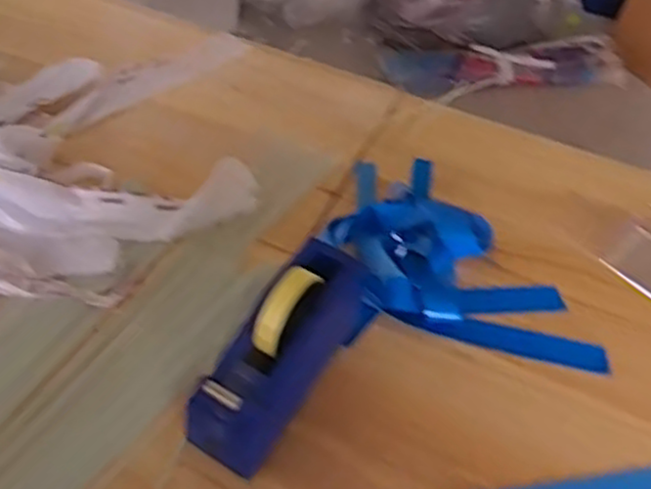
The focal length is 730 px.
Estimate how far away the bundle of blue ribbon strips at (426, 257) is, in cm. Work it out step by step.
Edge pixels: (345, 341), (609, 372)
Real size ≈ 29.5 cm
Size in pixels = sqrt((609 - 345)^2 + (372 - 341)^2) = 266 px
Distance from the camera = focal length * real size / size in pixels = 730 * 29.5 / 266 = 81.0 cm
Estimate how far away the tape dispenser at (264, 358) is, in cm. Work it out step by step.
Edge pixels: (345, 252), (210, 455)
Real size ≈ 21.8 cm
Size in pixels = sqrt((345 - 210)^2 + (455 - 252)^2) = 244 px
Distance from the camera = focal length * real size / size in pixels = 730 * 21.8 / 244 = 65.2 cm
